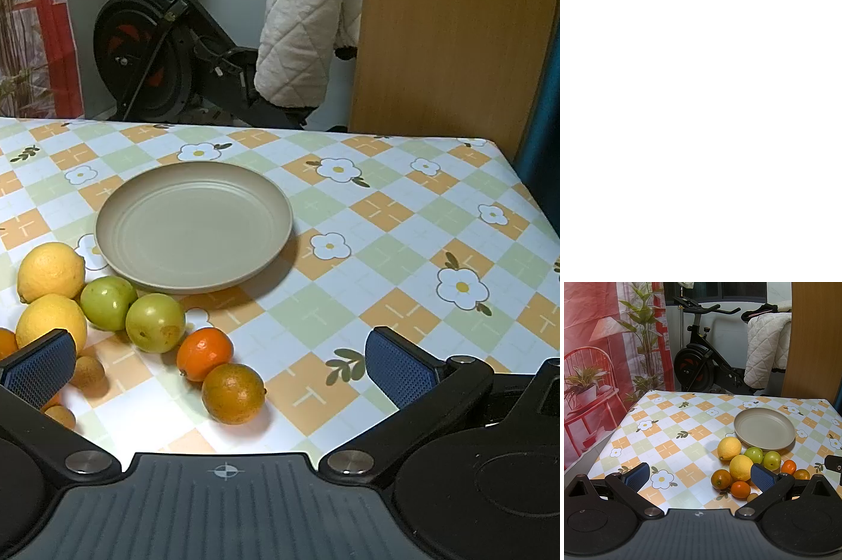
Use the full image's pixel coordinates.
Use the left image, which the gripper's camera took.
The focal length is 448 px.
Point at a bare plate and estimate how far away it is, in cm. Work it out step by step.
Pixel: (120, 227)
Endpoints: (95, 238), (293, 216)
Span in pixels = √((293 - 95)² + (238 - 216)²) = 199 px
True span ≈ 19.6 cm
Distance = focal length × true span / span in pixels = 448 × 19.6 / 199 = 44.1 cm
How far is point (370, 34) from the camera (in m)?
0.657
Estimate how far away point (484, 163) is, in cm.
55.9
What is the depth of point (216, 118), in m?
1.586
